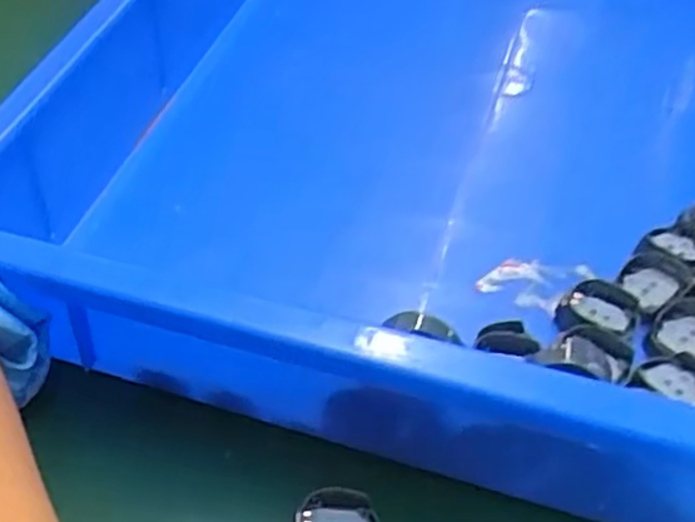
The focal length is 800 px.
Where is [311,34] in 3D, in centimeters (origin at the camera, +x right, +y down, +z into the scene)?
(-2.8, -13.7, 53.7)

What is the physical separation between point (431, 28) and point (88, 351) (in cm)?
39.0

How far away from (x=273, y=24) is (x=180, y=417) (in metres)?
0.296

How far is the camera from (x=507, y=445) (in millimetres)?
274

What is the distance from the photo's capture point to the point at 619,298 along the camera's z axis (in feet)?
1.151

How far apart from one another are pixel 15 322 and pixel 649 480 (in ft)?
0.696

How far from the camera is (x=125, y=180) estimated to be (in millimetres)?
444

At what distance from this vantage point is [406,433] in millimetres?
290

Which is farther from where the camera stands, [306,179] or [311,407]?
[306,179]

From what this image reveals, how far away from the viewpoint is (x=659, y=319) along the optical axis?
35.2 centimetres

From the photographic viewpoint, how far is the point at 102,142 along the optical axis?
403 mm

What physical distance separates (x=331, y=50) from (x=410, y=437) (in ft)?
1.052

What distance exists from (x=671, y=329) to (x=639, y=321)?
1.1cm

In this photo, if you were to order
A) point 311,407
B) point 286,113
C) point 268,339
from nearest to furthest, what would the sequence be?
point 268,339, point 311,407, point 286,113

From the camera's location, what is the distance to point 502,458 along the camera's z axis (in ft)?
0.926

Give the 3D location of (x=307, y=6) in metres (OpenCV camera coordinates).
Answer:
(-0.030, -0.154, 0.540)

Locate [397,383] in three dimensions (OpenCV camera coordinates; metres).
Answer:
(0.014, 0.037, 0.247)

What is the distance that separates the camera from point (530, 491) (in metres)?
0.292

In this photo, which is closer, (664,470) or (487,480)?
(664,470)

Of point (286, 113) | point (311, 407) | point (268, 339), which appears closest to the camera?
point (268, 339)

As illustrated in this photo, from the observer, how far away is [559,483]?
0.285m

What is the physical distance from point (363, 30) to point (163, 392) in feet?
1.065
